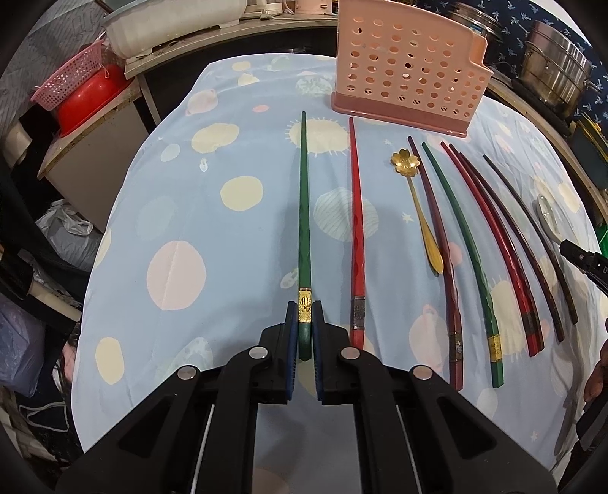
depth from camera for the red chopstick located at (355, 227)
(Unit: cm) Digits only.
16
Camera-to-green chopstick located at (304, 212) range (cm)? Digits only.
16
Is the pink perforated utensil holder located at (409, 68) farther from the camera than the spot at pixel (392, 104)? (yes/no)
no
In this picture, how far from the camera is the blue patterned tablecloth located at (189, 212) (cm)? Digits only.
16
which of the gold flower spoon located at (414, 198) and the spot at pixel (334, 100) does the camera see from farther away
spot at pixel (334, 100)
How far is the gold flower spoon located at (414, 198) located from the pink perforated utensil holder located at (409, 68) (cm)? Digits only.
14
